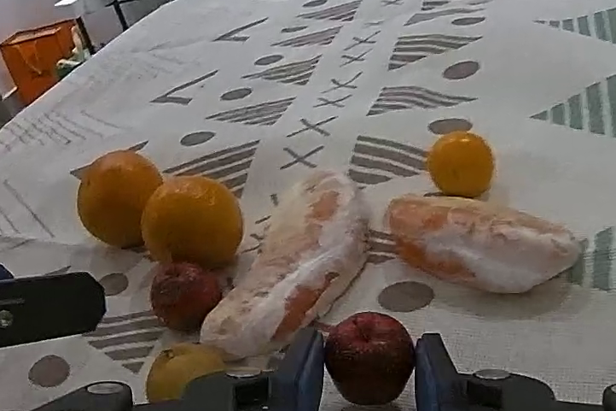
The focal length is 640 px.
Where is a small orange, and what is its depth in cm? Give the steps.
Position in the image: (191, 220)
Opposite edges: (188, 261), (197, 176)
Size in the image = sqrt((197 - 188)^2 + (261 - 176)^2) = 85 px
Physical size ≈ 3.1 cm
Depth = focal length * physical size / size in the image = 640 * 3.1 / 85 = 23.3 cm
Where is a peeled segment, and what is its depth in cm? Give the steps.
Position in the image: (475, 243)
Opposite edges: (468, 285), (491, 203)
Size in the image = sqrt((491 - 468)^2 + (285 - 203)^2) = 85 px
Physical size ≈ 2.7 cm
Depth = focal length * physical size / size in the image = 640 * 2.7 / 85 = 20.3 cm
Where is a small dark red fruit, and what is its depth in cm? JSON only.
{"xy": [371, 359], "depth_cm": 13.1}
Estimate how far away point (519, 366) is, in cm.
17.1
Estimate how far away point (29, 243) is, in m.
0.279
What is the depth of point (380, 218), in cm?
23.8
